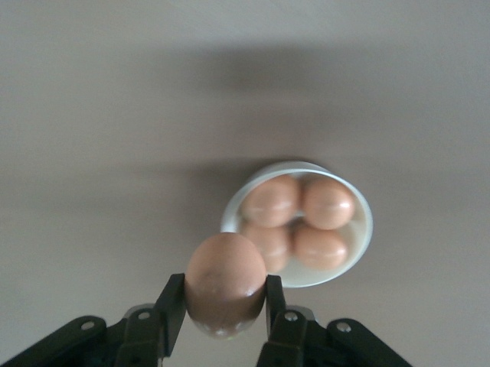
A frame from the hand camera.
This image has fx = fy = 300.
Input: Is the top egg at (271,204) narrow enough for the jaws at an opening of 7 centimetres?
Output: Yes
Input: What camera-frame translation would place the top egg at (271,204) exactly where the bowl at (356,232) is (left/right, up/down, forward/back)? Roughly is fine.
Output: Right: 7 centimetres, then down: 3 centimetres, then forward: 3 centimetres
